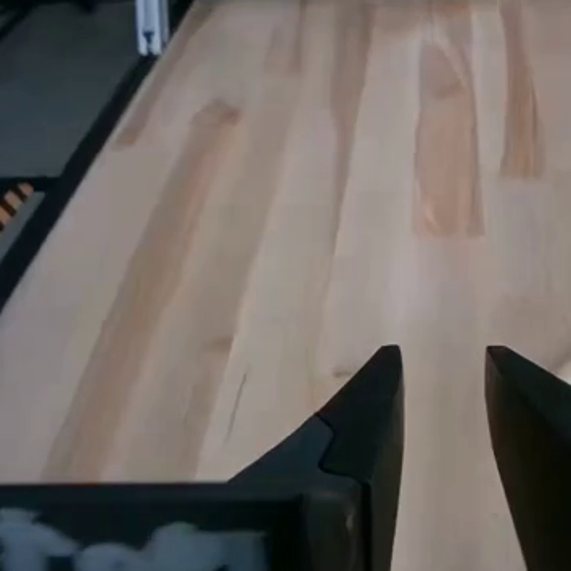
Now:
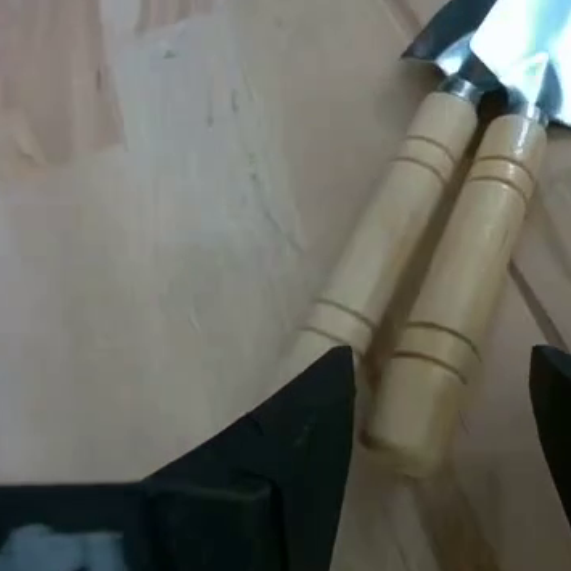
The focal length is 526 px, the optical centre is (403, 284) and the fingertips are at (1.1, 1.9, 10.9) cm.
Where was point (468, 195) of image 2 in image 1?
out of view
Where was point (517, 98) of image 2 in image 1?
out of view
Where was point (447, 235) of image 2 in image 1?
out of view
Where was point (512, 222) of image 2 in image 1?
out of view
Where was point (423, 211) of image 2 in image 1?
out of view
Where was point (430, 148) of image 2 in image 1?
out of view
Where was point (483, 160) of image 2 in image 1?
out of view
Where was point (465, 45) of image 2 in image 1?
out of view
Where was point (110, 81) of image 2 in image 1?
[480, 198]
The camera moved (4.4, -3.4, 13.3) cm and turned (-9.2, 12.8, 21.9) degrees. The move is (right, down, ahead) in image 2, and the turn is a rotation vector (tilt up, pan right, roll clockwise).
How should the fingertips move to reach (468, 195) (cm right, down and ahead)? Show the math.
Match in image 1: out of view, so can't triangulate
Estimated depth: about 13.4 cm
Right of the camera = (x - centre x) * depth / focal length = (468 - 403) * 13.4 / 526 = 1.7 cm
Down from the camera = (y - centre y) * depth / focal length = (195 - 284) * 13.4 / 526 = -2.3 cm
Offset = (right, down, depth) - fingertips = (1.7, -2.3, 13.4) - (1.1, 1.9, 10.9) = (0.6, -4.2, 2.5) cm
Would closing now pinch that exact spot? no
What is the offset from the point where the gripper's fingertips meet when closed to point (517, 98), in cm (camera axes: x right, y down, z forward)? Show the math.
Match in image 1: out of view, so can't triangulate
Estimated depth: about 14.8 cm
Right of the camera = (x - centre x) * depth / focal length = (517 - 403) * 14.8 / 526 = 3.2 cm
Down from the camera = (y - centre y) * depth / focal length = (98 - 284) * 14.8 / 526 = -5.2 cm
Offset = (right, down, depth) - fingertips = (3.2, -5.2, 14.8) - (1.1, 1.9, 10.9) = (2.1, -7.1, 3.9) cm
Would closing now pinch that exact spot? no
